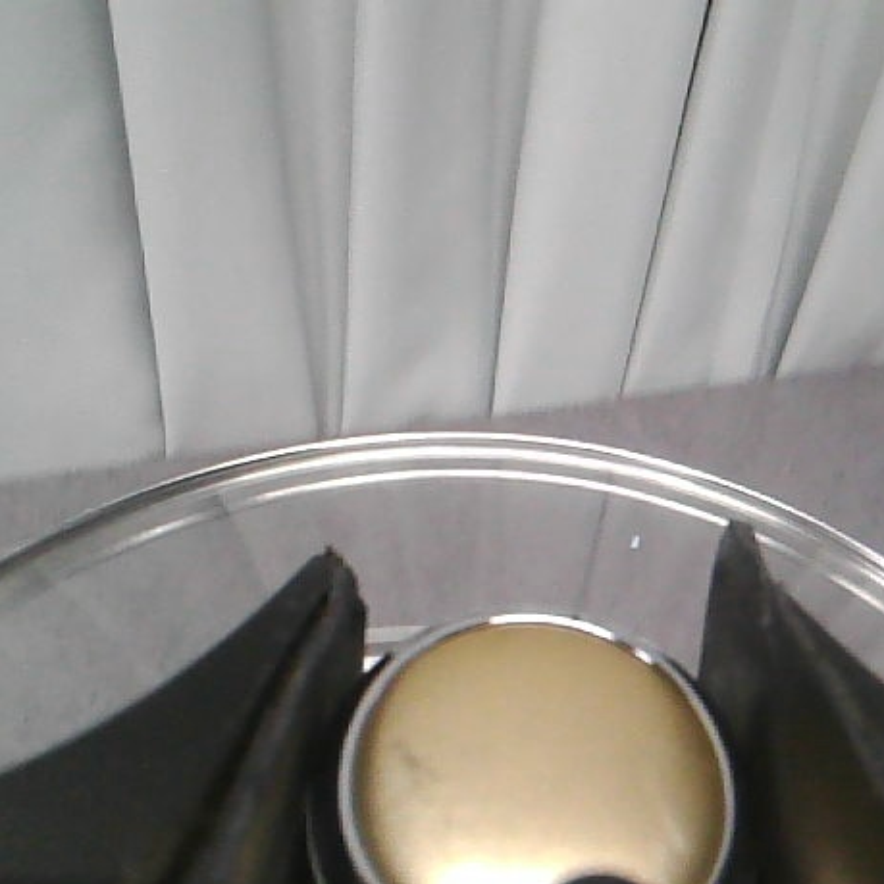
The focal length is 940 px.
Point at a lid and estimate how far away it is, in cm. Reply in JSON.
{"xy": [528, 755], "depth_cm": 9.4}
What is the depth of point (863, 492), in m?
0.573
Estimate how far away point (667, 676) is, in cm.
10.3
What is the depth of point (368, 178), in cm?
46.6
